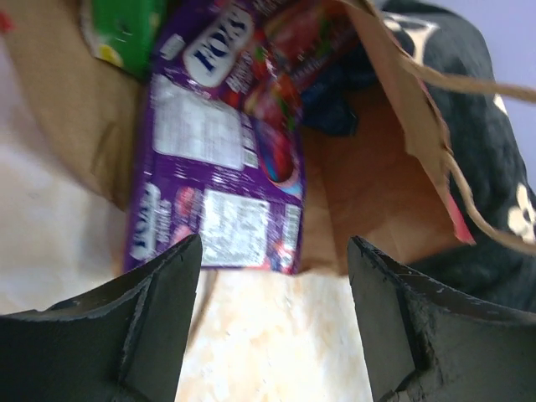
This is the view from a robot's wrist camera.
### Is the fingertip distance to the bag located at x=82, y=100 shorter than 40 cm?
yep

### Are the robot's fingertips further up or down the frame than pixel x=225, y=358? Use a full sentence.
The robot's fingertips are further up in the frame.

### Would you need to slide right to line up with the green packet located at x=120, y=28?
nope

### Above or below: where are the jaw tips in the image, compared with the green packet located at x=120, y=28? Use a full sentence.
The jaw tips appear below the green packet located at x=120, y=28 in the image.

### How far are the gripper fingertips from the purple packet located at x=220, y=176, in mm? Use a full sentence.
The purple packet located at x=220, y=176 sits 87 mm from the gripper's fingertips.

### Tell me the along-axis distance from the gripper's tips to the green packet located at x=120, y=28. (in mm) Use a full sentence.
The along-axis distance from the fingertips to the green packet located at x=120, y=28 works out to 98 mm.

